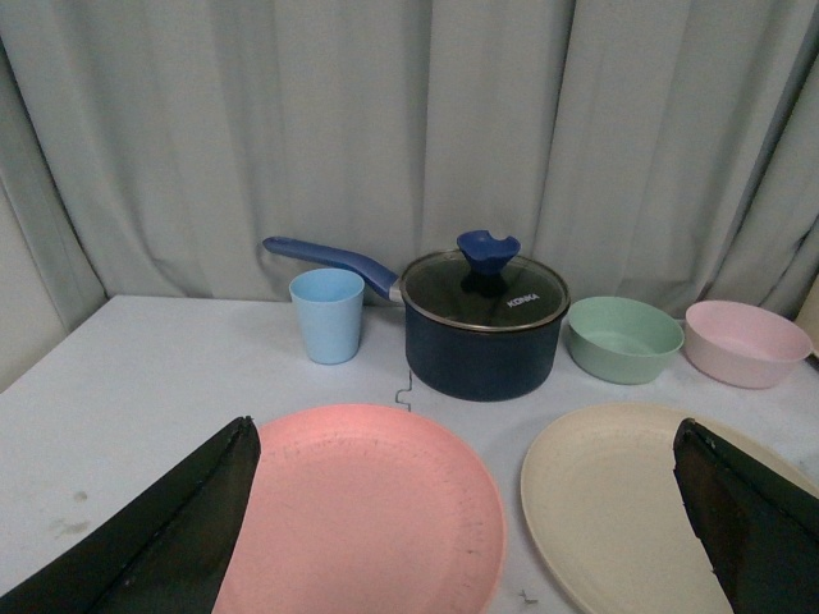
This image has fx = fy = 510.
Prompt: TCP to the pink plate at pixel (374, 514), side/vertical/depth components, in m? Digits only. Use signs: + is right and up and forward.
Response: [-0.035, -0.254, 0.181]

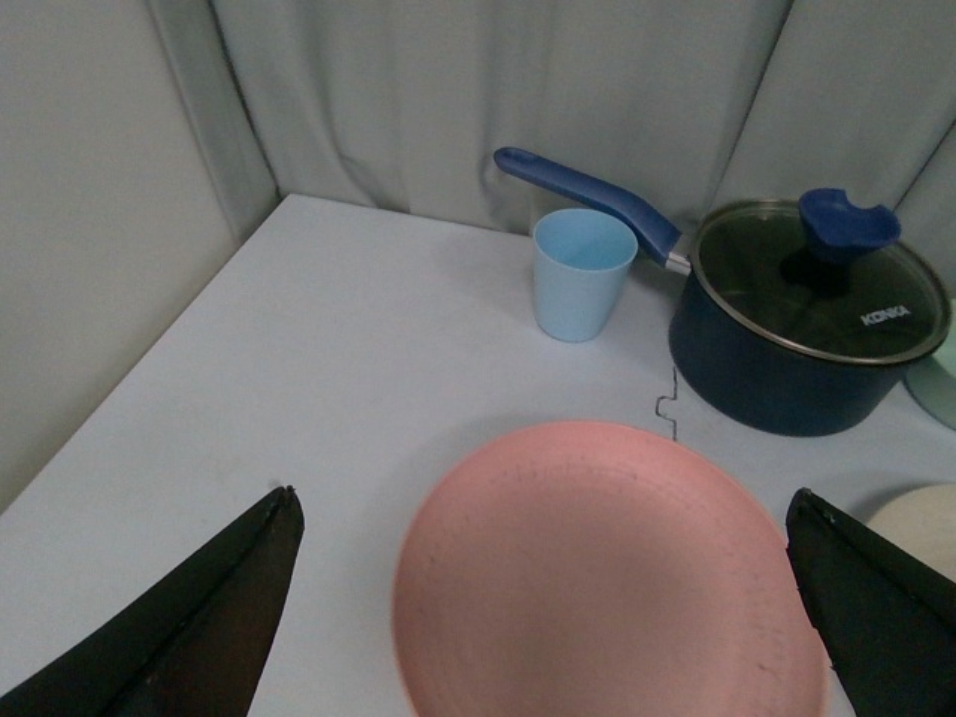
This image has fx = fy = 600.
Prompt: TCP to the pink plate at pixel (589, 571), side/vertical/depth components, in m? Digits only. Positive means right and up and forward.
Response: [0.057, -0.211, 0.167]

